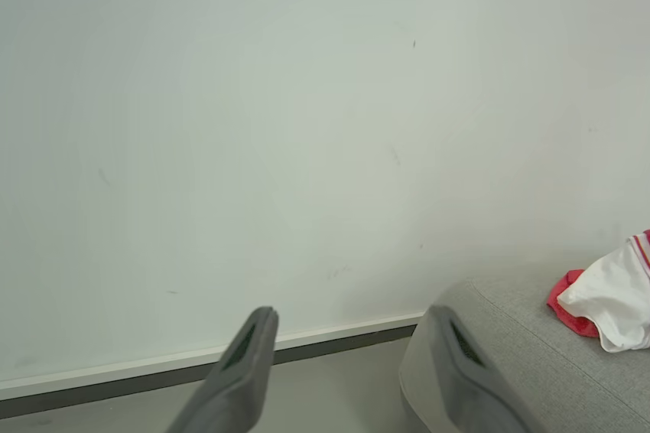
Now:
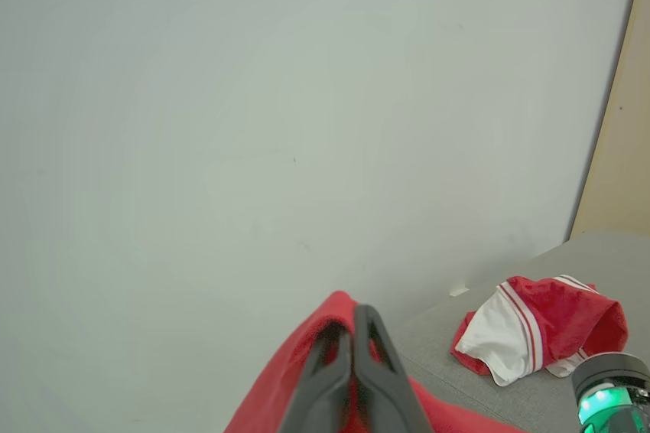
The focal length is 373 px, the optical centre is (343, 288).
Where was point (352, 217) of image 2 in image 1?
[453, 140]
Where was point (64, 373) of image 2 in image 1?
[105, 208]
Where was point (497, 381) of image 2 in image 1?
[604, 345]
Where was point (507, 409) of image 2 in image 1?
[611, 380]
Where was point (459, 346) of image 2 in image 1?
[563, 296]
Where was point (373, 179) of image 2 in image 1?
[488, 102]
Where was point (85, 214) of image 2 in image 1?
[172, 20]
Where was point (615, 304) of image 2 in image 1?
out of view
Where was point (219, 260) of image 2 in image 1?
[301, 136]
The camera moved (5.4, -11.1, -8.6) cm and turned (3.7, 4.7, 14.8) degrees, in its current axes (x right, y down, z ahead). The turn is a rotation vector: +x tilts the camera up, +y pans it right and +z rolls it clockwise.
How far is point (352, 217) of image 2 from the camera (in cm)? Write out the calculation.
In image 1: (453, 140)
Lens distortion: small
Without the rotation = (453, 140) rotated by (-3.7, -4.7, -14.8) degrees = (382, 151)
Disparity in y = 151 - 217 = -66 px
Pixels from centre = 151 - 288 = -137 px
Depth = (focal length * move down - pixels from centre * move ahead) / disparity = (373 * (-11.1) - (-137) * (-8.6)) / (-66) = (-4140.3 - 1178.2) / (-66) = -5318.5 / (-66) = 80.6 cm
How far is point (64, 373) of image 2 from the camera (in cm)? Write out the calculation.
In image 1: (105, 208)
Lens distortion: too large to triangulate
Depth ≈ 52.8 cm
